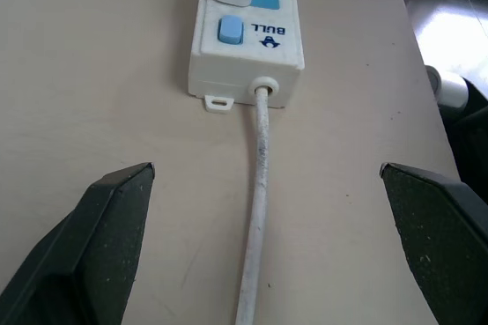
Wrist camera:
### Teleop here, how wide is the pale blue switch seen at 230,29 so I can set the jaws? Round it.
0.01 meters

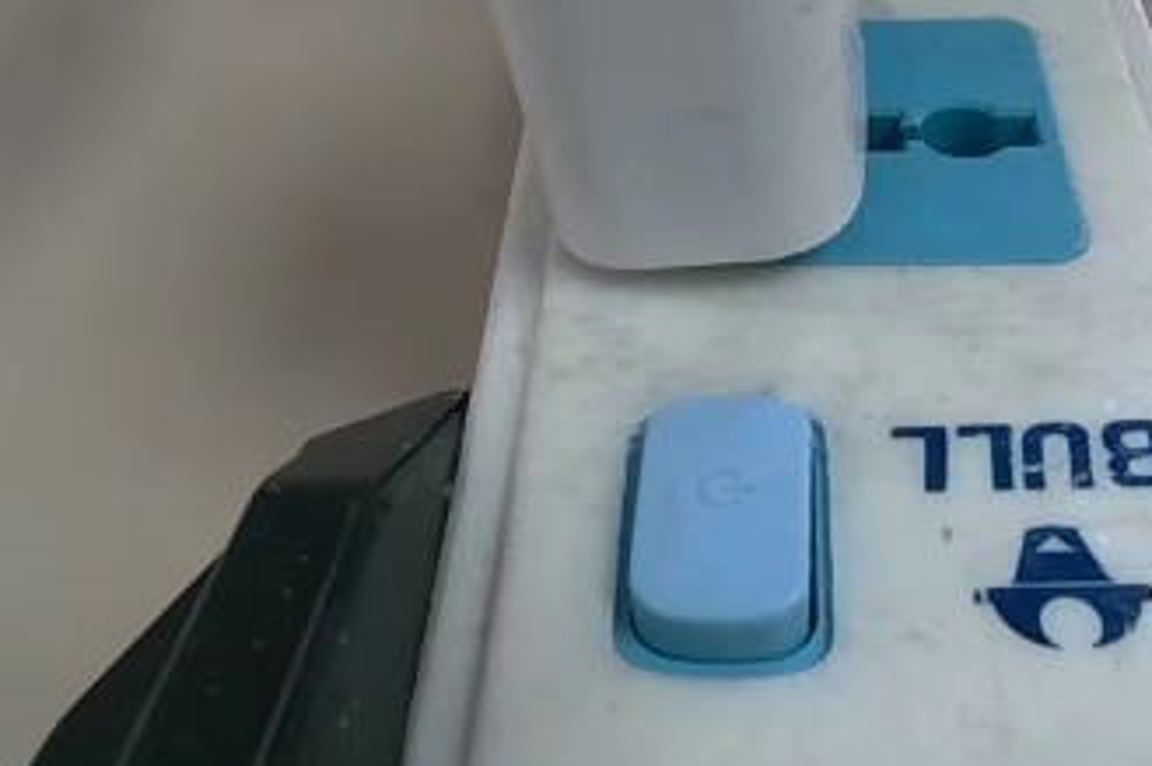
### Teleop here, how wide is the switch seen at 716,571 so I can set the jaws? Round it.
0.01 meters

